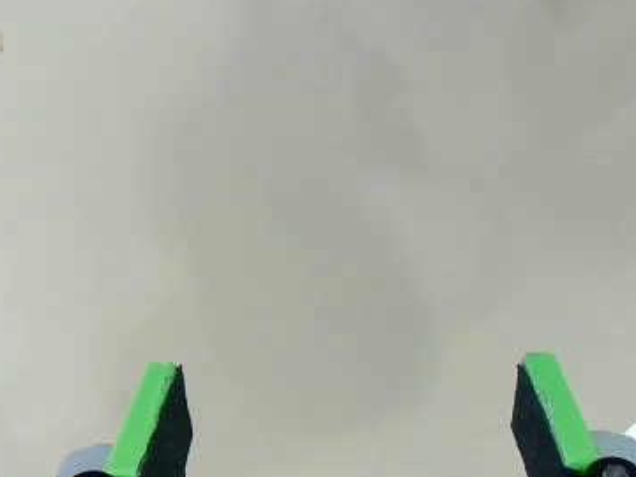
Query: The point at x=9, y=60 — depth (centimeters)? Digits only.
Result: 41.9
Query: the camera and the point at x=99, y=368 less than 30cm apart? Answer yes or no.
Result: No
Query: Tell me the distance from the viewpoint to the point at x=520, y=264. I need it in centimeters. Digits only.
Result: 36.1
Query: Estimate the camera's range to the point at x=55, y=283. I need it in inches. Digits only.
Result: 16.5
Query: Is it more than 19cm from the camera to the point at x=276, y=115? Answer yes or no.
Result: Yes
